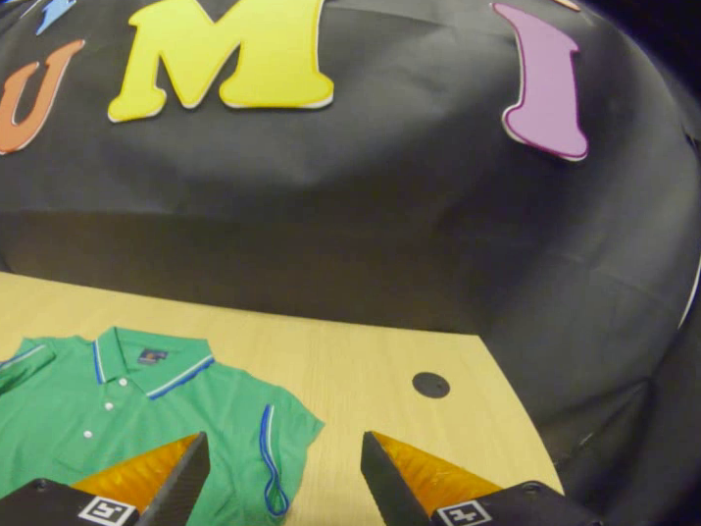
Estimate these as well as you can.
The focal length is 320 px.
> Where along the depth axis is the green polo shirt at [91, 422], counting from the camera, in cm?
approximately 19.6 cm
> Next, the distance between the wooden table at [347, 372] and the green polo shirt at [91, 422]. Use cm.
approximately 32.3 cm
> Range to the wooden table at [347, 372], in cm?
approximately 39.0 cm
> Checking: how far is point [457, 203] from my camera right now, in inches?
approximately 15.5 in
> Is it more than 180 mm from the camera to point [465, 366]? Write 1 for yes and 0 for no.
1
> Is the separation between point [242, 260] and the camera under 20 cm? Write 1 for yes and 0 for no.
0
